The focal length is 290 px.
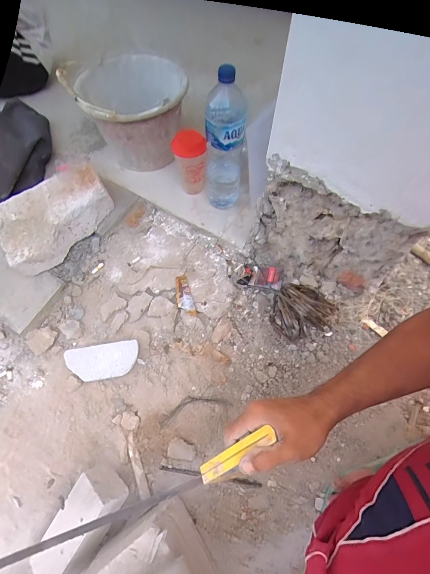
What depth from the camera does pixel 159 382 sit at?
2.039 ft

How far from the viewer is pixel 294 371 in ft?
1.981

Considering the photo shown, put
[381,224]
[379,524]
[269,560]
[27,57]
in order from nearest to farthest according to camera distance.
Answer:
[379,524] → [381,224] → [269,560] → [27,57]

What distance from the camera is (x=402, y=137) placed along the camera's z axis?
299 millimetres

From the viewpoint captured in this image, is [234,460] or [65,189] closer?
[234,460]

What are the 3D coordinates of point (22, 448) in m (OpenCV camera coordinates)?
(-0.397, 0.332, 0.593)

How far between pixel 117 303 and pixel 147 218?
0.777ft

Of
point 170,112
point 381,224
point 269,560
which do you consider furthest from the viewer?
point 170,112

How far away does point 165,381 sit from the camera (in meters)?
0.621

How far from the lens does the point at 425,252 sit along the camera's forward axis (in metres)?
0.690

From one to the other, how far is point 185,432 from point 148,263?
0.398 metres

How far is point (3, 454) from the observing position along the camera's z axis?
589 mm

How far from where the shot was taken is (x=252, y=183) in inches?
28.20

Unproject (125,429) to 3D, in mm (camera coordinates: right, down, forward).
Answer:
(-187, 297, 601)

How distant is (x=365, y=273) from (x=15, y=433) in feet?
2.603

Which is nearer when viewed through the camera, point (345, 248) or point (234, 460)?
point (234, 460)

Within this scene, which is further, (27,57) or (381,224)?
(27,57)

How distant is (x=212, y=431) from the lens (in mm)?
590

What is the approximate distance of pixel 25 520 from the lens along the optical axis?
0.551 m

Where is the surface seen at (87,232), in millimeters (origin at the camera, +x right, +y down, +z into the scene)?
(-315, -136, 713)

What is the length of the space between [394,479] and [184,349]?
17.20 inches

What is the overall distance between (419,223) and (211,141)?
0.401 metres

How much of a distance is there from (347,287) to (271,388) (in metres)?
0.281
